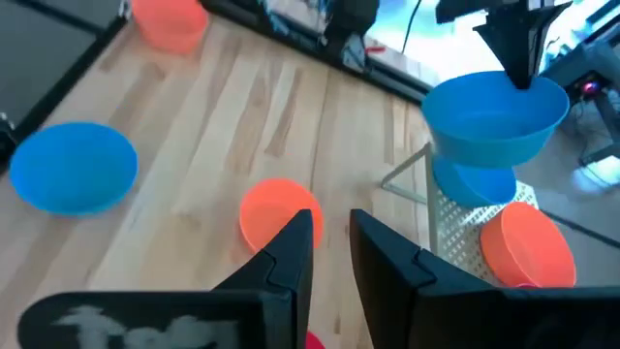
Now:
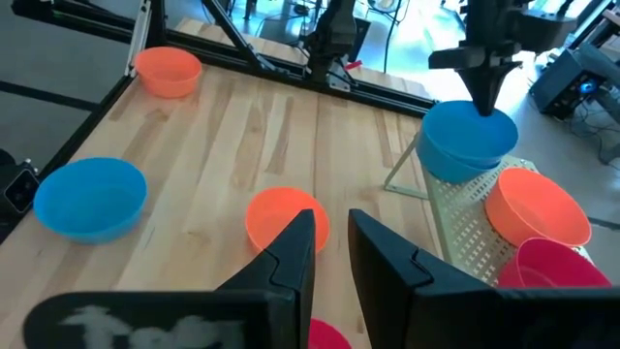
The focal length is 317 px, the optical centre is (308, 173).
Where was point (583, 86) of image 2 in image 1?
[587, 86]
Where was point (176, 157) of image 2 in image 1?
[171, 125]
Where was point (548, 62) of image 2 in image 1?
[560, 53]
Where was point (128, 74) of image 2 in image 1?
[122, 14]
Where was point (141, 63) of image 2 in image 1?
[139, 3]
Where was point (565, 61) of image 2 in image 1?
[576, 56]
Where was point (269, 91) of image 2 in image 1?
[278, 58]
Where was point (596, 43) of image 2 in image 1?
[612, 42]
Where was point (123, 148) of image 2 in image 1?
[113, 107]
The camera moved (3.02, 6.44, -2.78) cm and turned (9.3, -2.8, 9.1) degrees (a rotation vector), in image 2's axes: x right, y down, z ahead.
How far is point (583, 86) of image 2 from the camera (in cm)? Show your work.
In image 1: (587, 86)
Lens distortion: small
Corrected for the turn = (587, 86) rotated by (-9.3, 2.8, -9.1) degrees = (589, 93)
Disparity in y = 93 − 86 = 7 px, too small to triangulate
Depth by eye ≈ 311.9 cm
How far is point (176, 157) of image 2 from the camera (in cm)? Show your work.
In image 1: (171, 125)
Lens distortion: small
Corrected for the turn = (171, 125) rotated by (-9.3, 2.8, -9.1) degrees = (188, 197)
Disparity in y = 197 − 157 = 40 px
Pixels from centre = 197 − 173 = 24 px
Depth = (focal length × move down − pixels from centre × move ahead) ÷ disparity = (317 × 6.44 − 24 × (-2.78)) ÷ 40 = (2041.48 − (-66.72)) ÷ 40 = 2108.2 ÷ 40 = 52.7 cm
